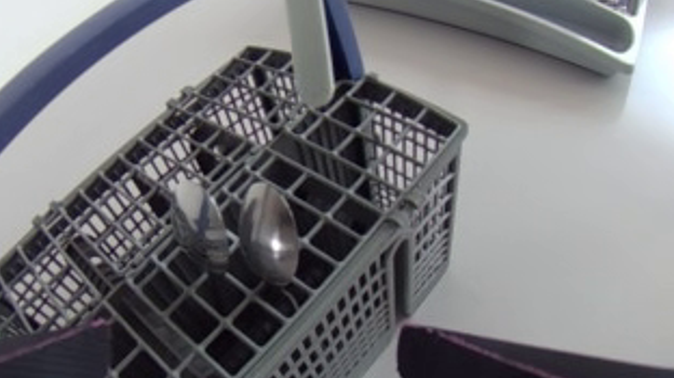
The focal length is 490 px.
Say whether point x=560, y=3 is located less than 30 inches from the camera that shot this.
Yep

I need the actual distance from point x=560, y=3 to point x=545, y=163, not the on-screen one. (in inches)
About 8.3 inches, straight-line.

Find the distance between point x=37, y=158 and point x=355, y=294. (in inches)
It comes to 16.4 inches.

